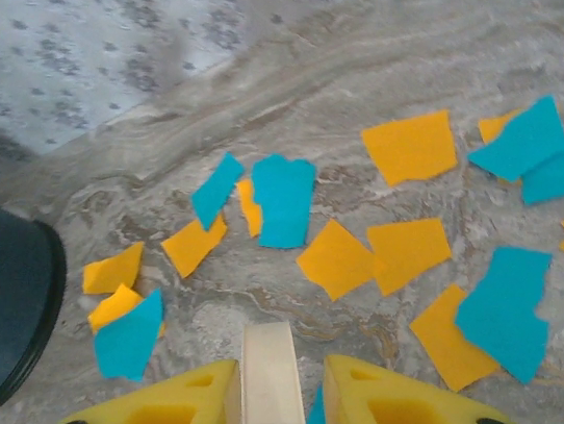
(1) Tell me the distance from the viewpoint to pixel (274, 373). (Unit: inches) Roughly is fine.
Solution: It's about 4 in away.
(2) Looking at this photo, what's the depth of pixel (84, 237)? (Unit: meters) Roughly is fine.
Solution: It's about 0.45 m away.
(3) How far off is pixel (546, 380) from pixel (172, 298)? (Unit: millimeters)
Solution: Estimated: 276 mm.
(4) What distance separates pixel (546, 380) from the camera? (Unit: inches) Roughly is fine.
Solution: Somewhere near 8 in.
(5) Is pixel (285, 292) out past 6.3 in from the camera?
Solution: yes
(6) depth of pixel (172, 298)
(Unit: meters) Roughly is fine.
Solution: Depth: 0.35 m.
